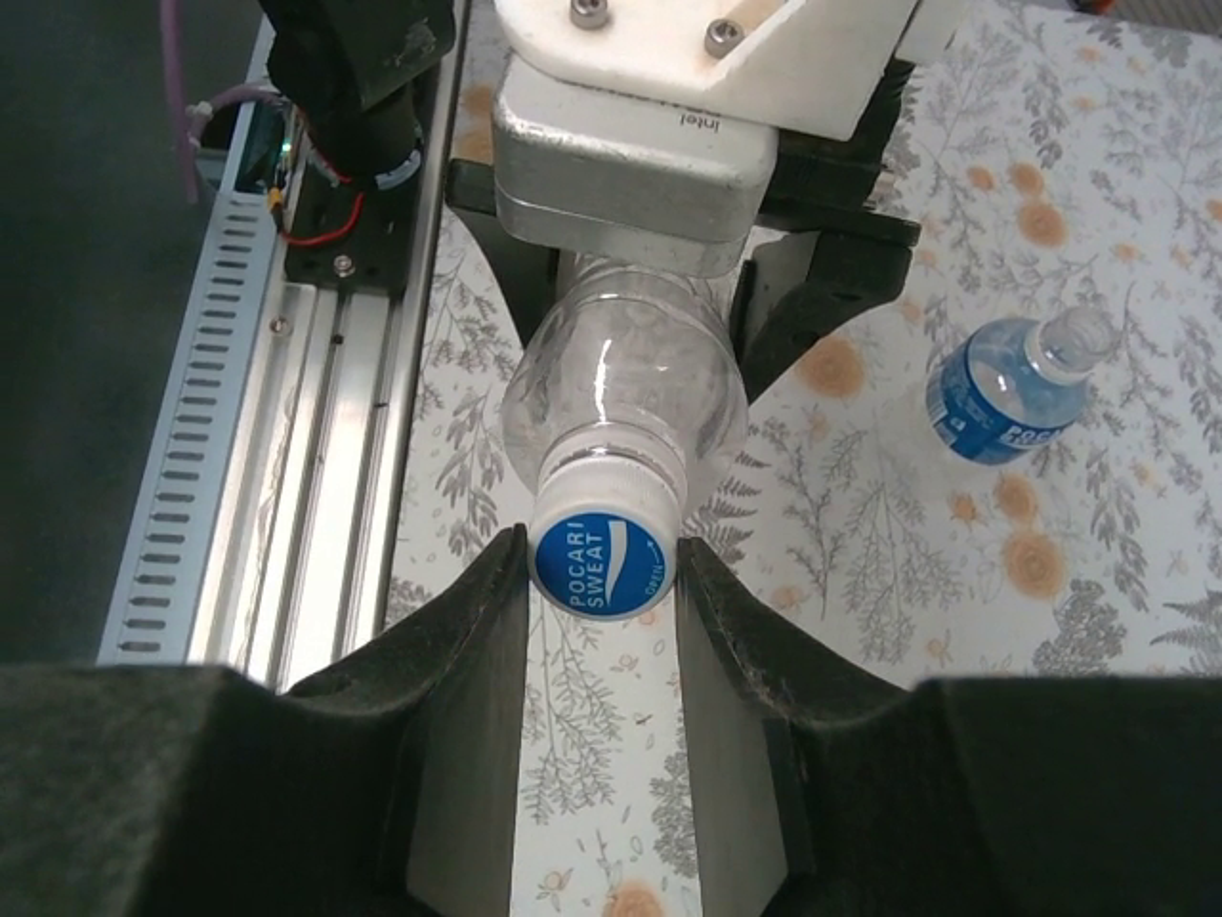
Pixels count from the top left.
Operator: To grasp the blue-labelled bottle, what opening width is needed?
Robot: Close to 62 millimeters.
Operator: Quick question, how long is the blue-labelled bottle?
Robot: I'd put the blue-labelled bottle at 92 millimeters.
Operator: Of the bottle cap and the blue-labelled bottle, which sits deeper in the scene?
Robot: The blue-labelled bottle is further away.
